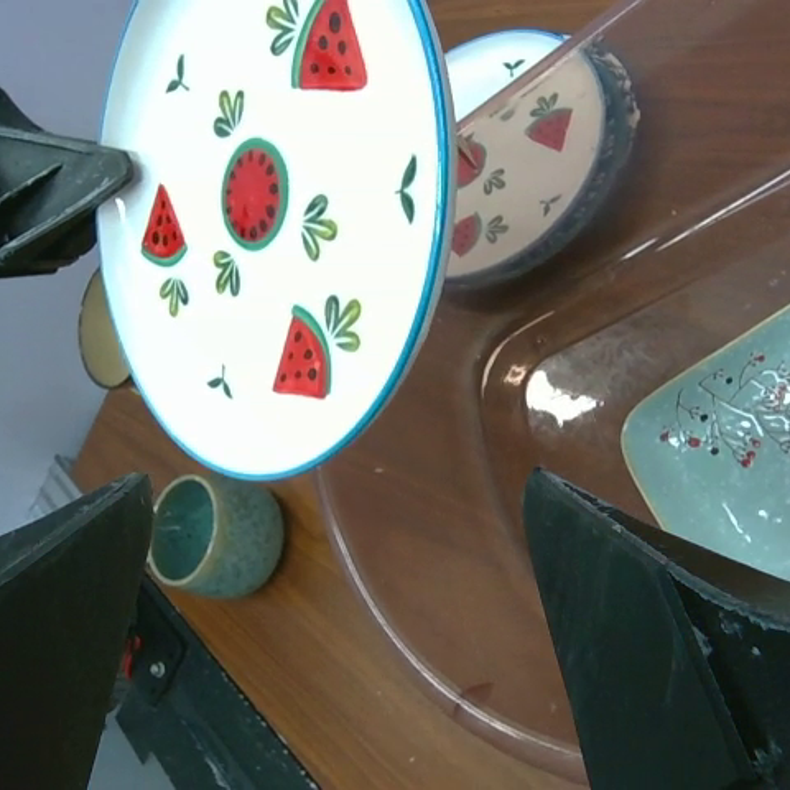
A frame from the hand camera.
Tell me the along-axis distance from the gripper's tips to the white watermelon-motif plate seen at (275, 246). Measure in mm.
113 millimeters

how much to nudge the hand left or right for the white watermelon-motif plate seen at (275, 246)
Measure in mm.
23 millimeters left

